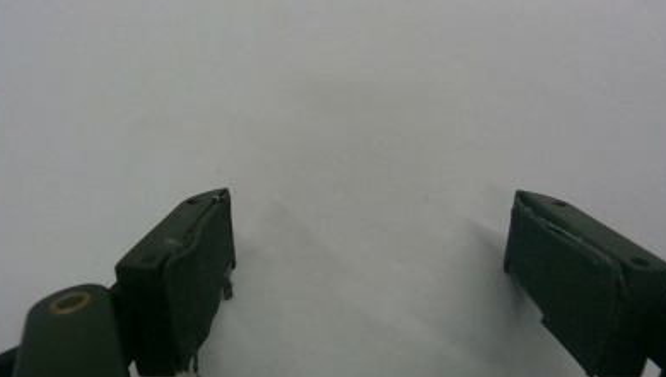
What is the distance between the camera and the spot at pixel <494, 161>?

12.8 centimeters

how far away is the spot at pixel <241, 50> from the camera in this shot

15.3 centimeters

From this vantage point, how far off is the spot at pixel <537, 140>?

13.3 centimeters

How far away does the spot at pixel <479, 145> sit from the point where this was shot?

13.1 centimeters

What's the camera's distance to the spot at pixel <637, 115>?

13.9 centimeters

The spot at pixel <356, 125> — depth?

13.5 centimeters

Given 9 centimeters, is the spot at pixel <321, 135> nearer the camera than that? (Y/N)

N

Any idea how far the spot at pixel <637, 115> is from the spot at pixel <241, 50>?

15.7 centimeters

